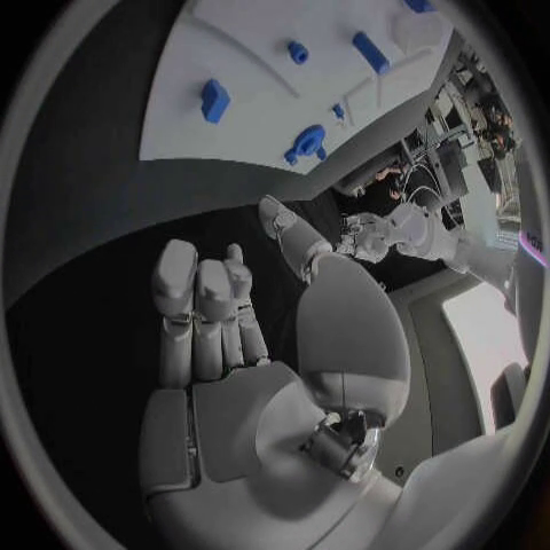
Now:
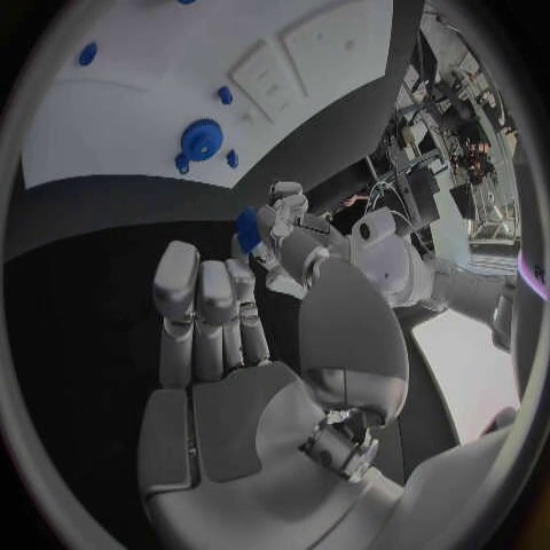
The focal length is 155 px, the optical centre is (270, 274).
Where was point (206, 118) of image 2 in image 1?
[318, 124]
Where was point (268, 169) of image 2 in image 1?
[334, 157]
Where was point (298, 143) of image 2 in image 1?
[360, 137]
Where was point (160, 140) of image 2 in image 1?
[284, 137]
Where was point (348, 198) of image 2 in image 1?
[380, 172]
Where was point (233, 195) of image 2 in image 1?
[306, 180]
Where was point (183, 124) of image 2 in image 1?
[304, 126]
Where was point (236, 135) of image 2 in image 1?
[328, 136]
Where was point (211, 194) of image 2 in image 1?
[289, 179]
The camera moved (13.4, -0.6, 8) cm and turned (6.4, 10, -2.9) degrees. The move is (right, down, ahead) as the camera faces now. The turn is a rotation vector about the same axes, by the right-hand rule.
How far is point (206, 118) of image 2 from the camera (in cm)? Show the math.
Same point in image 1: (318, 124)
Lens distortion: too large to triangulate
Estimated depth: about 15.4 cm
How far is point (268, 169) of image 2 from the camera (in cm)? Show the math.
Same point in image 1: (334, 157)
Lens distortion: too large to triangulate
Estimated depth: about 36.5 cm
